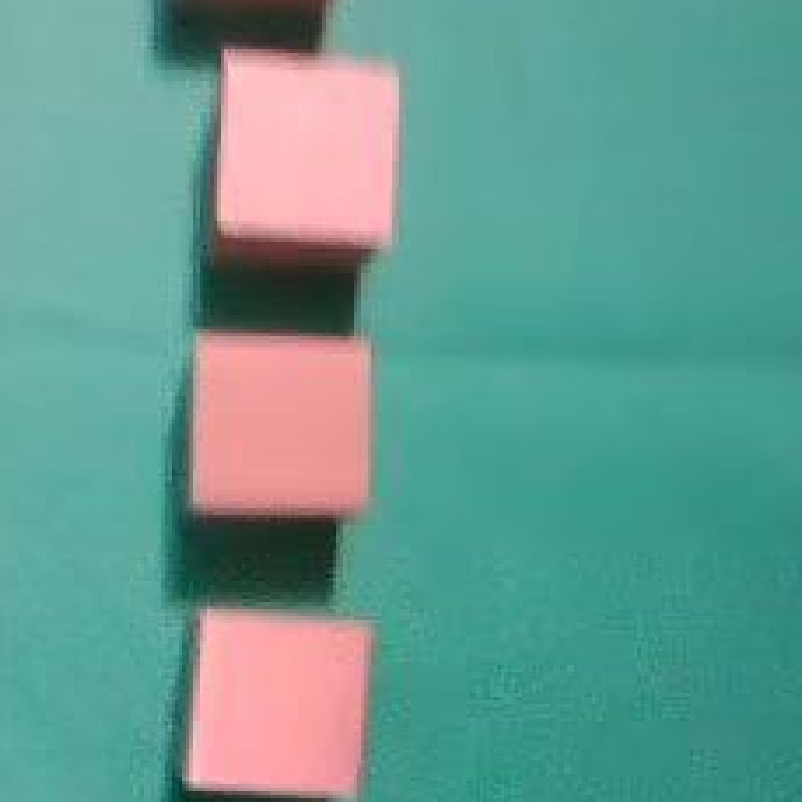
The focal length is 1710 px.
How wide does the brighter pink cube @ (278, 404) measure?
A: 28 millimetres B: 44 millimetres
A
